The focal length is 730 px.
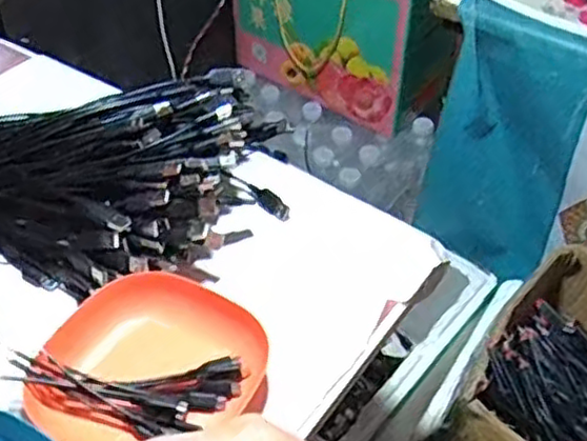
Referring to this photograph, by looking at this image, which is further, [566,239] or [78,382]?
[566,239]

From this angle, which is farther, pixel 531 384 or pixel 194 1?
pixel 194 1

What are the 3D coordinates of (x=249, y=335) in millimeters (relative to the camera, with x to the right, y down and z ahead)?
(-29, 76, 488)

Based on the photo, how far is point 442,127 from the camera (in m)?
0.89

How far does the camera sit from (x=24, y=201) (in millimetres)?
554

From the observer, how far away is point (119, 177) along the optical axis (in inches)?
21.39

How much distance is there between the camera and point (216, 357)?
0.49m

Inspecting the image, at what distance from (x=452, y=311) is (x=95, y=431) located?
528 millimetres

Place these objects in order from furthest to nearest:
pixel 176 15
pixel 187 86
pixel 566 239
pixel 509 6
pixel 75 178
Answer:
pixel 176 15 > pixel 566 239 > pixel 509 6 > pixel 187 86 > pixel 75 178

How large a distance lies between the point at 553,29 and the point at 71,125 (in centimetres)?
48.8

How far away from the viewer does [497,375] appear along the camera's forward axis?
2.212 feet

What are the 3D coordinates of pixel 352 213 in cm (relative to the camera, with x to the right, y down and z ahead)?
(4.8, -0.6, 59.4)

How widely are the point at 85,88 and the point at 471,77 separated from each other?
1.394 ft

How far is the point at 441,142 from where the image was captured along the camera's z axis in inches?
35.56

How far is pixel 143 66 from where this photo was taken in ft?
3.34

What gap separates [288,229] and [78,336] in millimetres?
185

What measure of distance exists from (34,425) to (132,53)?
2.180 feet

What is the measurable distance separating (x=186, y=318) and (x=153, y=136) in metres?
0.15

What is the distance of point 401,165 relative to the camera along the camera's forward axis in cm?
115.1

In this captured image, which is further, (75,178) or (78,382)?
(75,178)

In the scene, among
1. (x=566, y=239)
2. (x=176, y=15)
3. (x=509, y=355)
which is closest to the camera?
(x=509, y=355)

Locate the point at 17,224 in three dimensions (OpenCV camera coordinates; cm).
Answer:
(-21.1, 0.3, 55.6)

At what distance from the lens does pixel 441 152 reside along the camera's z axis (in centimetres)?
90.7
